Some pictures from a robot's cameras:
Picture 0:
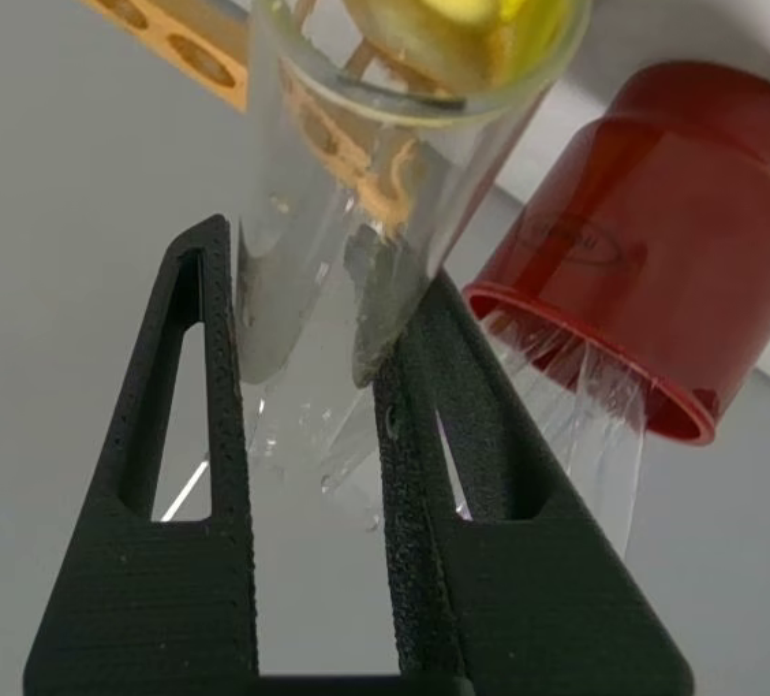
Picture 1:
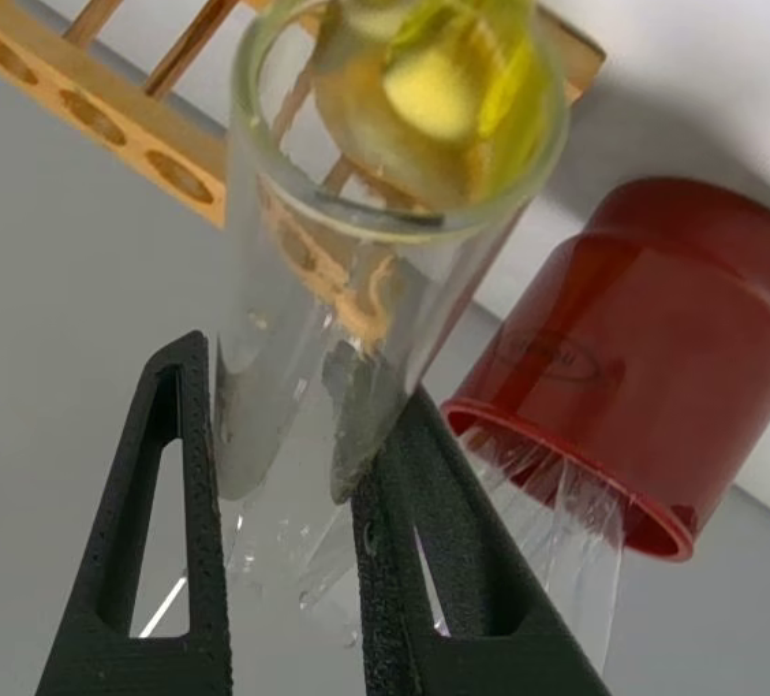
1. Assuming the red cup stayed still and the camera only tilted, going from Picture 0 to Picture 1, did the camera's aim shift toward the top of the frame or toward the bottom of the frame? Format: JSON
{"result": "toward the top of the frame"}
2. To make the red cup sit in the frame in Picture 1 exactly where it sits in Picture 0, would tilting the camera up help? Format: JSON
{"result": "no"}
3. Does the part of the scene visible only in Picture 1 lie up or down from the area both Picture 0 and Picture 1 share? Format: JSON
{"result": "up"}
